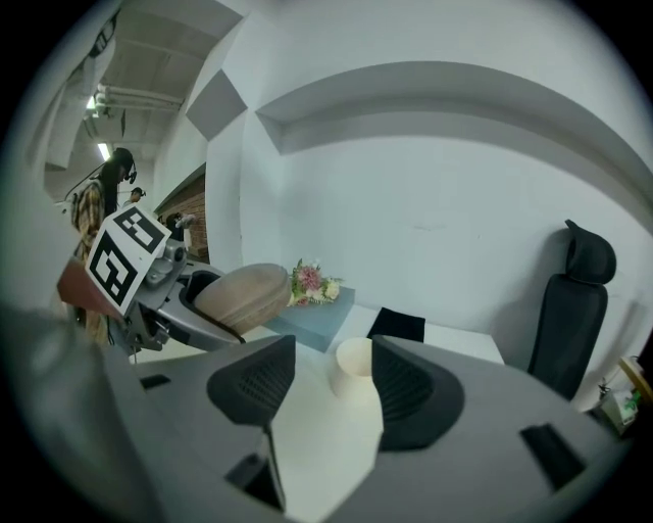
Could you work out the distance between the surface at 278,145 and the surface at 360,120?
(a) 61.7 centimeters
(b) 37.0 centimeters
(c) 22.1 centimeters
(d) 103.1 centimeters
(b) 37.0 centimeters
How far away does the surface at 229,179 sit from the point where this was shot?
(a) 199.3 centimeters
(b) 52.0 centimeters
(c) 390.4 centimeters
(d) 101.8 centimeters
(b) 52.0 centimeters
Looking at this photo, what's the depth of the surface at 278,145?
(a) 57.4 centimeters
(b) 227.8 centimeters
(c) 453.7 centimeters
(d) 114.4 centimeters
(a) 57.4 centimeters
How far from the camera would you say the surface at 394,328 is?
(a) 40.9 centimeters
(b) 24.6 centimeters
(a) 40.9 centimeters
